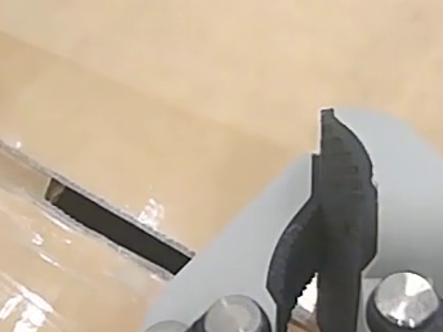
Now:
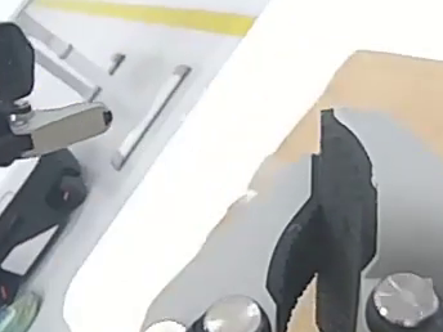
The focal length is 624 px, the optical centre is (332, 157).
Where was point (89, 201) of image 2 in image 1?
out of view
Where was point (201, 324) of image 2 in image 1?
on the gripper
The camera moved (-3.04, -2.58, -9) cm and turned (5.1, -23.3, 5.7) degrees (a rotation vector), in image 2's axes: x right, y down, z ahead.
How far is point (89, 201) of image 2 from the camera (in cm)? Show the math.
In image 1: out of view, so can't triangulate
Estimated depth ≈ 231.1 cm
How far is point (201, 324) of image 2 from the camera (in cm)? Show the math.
In image 1: it moves with the camera, so can't triangulate
Estimated depth ≈ 8.6 cm
